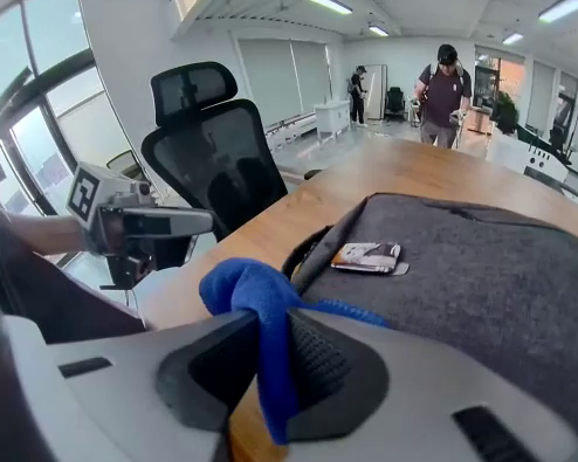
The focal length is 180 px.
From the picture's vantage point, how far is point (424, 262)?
0.446ft

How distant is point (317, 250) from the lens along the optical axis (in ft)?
0.740

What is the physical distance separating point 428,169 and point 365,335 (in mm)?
575

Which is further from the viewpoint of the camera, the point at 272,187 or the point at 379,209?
the point at 272,187

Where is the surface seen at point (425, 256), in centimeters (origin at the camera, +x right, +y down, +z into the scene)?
(12.2, 2.4, 13.9)

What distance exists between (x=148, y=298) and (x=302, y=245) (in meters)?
0.317

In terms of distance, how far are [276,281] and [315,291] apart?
76 mm

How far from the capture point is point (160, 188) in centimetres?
263.3

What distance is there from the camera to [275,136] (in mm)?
3494

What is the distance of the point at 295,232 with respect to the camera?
34.9 cm

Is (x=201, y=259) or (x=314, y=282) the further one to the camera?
(x=201, y=259)

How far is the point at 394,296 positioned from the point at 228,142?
0.744 metres

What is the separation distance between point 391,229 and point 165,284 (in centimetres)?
39.0

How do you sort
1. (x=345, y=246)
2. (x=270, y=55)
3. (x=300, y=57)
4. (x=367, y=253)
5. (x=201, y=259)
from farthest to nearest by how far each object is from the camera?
(x=300, y=57), (x=270, y=55), (x=201, y=259), (x=345, y=246), (x=367, y=253)

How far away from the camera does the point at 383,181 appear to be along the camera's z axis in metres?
0.426

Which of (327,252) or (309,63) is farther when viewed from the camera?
(309,63)

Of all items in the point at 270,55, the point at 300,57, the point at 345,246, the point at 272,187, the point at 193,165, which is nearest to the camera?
the point at 345,246

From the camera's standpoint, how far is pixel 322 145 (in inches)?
140.48

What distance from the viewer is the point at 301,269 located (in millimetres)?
210

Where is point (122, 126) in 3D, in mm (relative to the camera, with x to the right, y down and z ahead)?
(-2604, -1626, 1811)

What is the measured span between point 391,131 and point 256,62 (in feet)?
11.323

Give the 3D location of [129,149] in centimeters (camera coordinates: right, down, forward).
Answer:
(-263.6, -134.4, 208.4)

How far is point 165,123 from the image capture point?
456mm
